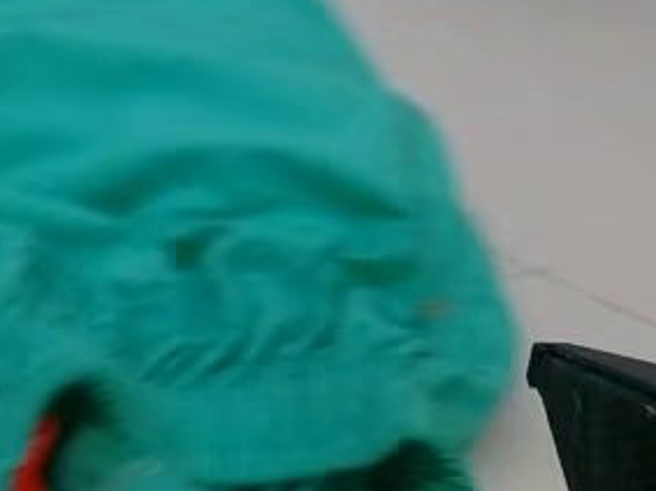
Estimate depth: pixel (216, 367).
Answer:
8.1 inches
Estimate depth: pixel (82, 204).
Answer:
9.5 inches
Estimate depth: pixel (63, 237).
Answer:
8.9 inches
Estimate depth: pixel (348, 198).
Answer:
10.8 inches
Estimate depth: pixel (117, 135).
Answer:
10.6 inches
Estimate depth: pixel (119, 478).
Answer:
6.7 inches
